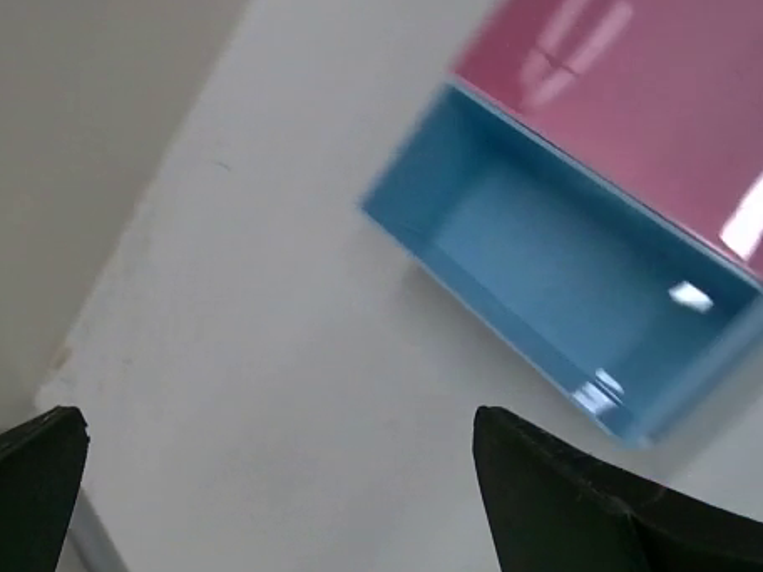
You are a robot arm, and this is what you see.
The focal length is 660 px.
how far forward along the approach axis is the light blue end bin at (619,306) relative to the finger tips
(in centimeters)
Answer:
13.5 cm along the approach axis.
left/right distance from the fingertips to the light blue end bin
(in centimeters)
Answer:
My estimate is 16.3 cm to the right.
